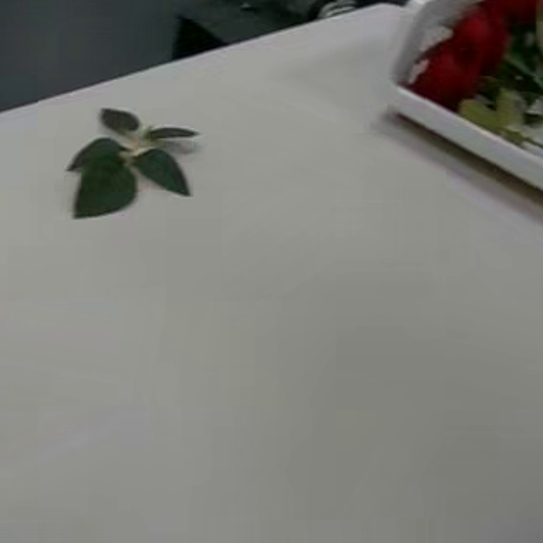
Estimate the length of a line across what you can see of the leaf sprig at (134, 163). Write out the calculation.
Physical span ≈ 8.5 cm
Endpoints: (71, 163), (177, 163)
Apparent span = 177 - 71 = 106 px
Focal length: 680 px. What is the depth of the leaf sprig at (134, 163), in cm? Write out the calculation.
Distance = focal length * physical span / apparent span = 680 * 8.5 / 106 = 54.5 cm
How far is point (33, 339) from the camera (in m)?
0.396
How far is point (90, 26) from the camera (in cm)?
264.0
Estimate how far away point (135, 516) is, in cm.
33.1
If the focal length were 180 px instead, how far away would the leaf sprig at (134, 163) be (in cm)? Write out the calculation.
Distance = focal length * physical span / apparent span = 180 * 8.5 / 106 = 14.4 cm
